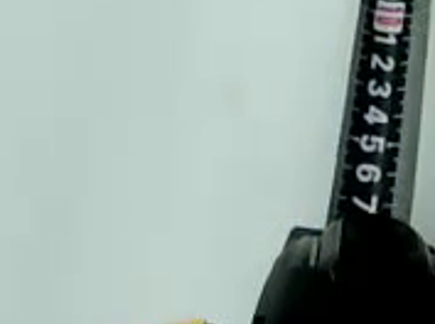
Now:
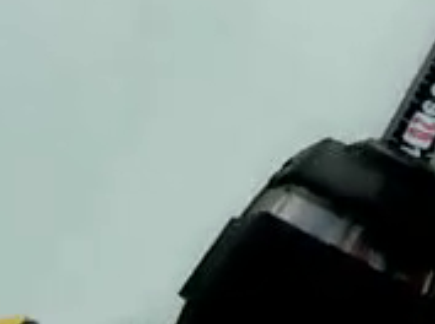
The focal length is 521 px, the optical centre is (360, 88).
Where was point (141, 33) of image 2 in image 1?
[66, 115]
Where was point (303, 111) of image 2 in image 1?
[252, 141]
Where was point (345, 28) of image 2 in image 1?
[266, 32]
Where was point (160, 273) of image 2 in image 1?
out of view
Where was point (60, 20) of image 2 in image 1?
out of view
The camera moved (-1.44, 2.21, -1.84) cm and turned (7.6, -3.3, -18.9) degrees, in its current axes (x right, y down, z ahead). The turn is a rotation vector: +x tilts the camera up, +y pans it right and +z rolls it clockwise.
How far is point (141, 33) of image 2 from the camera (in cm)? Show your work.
Match in image 1: (66, 115)
Lens distortion: too large to triangulate
Depth ≈ 20.9 cm
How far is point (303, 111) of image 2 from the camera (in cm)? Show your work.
Match in image 1: (252, 141)
Lens distortion: small
Corrected for the turn = (252, 141) rotated by (-7.6, 3.3, 18.9) degrees = (258, 176)
Shift in y = 176 − 111 = 65 px
Pixels from centre = 176 − 88 = 88 px
Depth = (focal length × move down − pixels from centre × move ahead) / shift = (521 × 2.21 − 88 × (-1.84)) / 65 = (1151.41 − (-161.92)) / 65 = 1313.33 / 65 = 20.2 cm
